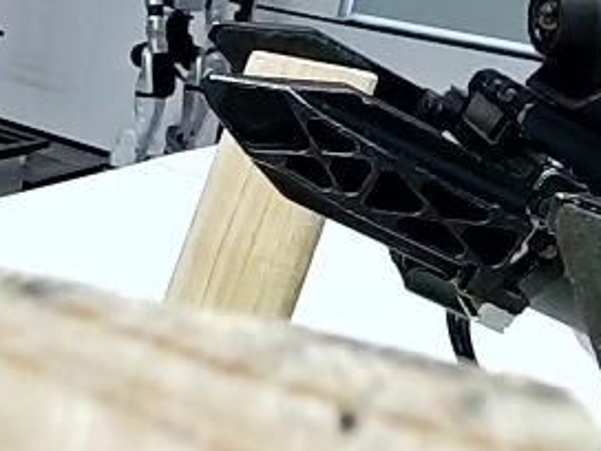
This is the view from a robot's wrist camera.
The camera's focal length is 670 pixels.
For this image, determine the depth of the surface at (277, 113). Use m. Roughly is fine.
0.14 m

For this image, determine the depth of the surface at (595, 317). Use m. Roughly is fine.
0.09 m

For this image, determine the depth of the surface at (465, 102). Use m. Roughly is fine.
0.17 m

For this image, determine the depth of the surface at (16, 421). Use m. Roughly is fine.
0.09 m

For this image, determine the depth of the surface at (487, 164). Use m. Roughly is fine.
0.15 m

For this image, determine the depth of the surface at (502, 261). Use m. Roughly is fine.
0.16 m

